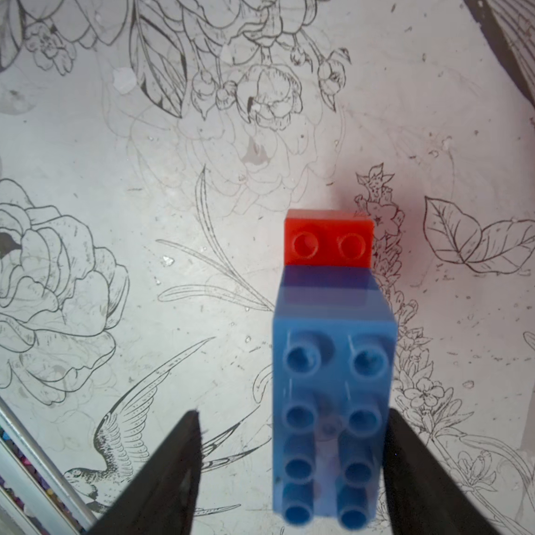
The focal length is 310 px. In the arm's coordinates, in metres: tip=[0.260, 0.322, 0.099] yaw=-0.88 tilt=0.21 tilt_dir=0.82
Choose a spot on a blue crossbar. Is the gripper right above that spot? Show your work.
Blue crossbar: pixel (334, 334)
Going straight down, the gripper lands at: (292, 430)
Error right in the image ~ 0.011 m
Error up in the image ~ 0.035 m
Image right, in the arm's axes = (cos(yaw), sin(yaw)) = (cos(-0.88), sin(-0.88)) = (0.637, -0.771)
Image up, in the arm's axes = (-sin(yaw), cos(yaw)) = (0.771, 0.637)
Move = error right * image right + error up * image up = 0.011 * (0.637, -0.771) + 0.035 * (0.771, 0.637) = (0.034, 0.014) m
New position = tip + move = (0.260, 0.322) + (0.034, 0.014) = (0.294, 0.336) m
Length of the move = sqrt(0.034**2 + 0.014**2) = 0.037 m
Lined up (within 0.02 m)? 0.037 >= 0.02, so no
